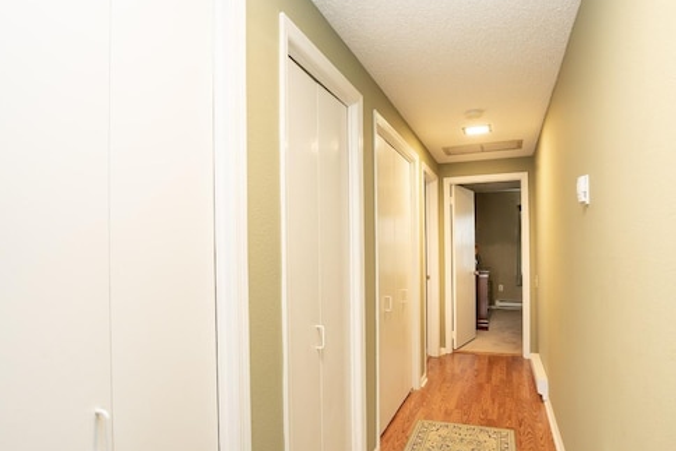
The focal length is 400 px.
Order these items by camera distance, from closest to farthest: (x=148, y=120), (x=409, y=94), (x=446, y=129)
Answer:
(x=148, y=120), (x=409, y=94), (x=446, y=129)

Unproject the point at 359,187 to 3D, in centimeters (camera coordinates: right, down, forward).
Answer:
(13, -21, 236)

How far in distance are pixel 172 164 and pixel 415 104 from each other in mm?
2408

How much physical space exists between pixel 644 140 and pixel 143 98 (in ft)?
4.22

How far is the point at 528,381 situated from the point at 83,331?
418cm

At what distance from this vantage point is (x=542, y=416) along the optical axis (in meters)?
3.12

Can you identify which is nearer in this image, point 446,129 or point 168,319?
point 168,319

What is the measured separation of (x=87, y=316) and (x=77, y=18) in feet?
2.07

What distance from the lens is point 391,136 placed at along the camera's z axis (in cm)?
312

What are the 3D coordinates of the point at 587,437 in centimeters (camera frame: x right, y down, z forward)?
(111, 94, 173)

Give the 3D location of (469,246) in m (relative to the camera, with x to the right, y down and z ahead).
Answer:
(1.87, 0.31, 5.69)

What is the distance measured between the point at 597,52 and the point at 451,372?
357cm

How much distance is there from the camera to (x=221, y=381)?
126cm

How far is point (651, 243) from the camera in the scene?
1.00 metres

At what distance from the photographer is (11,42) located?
0.76 m

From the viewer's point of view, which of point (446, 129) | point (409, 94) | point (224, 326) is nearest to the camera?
point (224, 326)

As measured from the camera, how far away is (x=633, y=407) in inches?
44.2

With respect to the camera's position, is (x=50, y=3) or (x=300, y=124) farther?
(x=300, y=124)

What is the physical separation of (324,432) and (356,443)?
421 millimetres

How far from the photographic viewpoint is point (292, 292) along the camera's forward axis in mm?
1694

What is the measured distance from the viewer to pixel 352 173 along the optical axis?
2.34m

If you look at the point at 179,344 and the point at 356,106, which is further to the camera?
the point at 356,106

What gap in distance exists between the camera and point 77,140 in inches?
34.2
